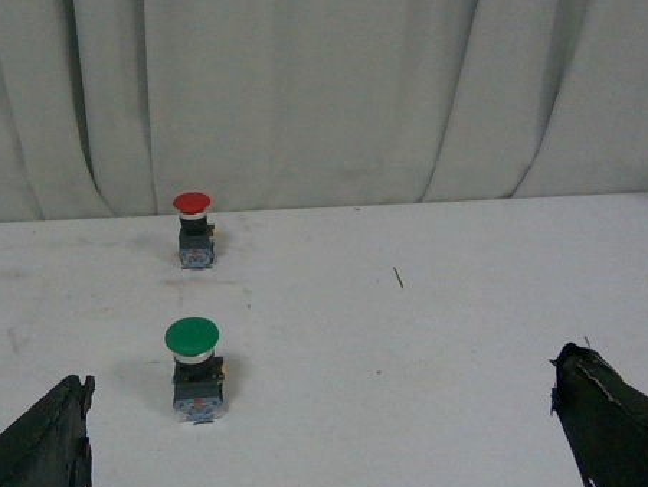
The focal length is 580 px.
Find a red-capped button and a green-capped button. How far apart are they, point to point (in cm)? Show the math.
Red-capped button: at (192, 202), depth ≈ 58.7 cm
Green-capped button: at (192, 336), depth ≈ 40.4 cm
Gap across the image ≈ 11.1 cm
Depth gap = 58.7 - 40.4 = 18.3 cm
Straight-line distance = sqrt(gap across the image^2 + depth gap^2) = sqrt(11.1^2 + 18.3^2) = 21.4 cm
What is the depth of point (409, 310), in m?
0.546
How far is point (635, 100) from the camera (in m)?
0.654
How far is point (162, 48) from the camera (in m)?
0.586
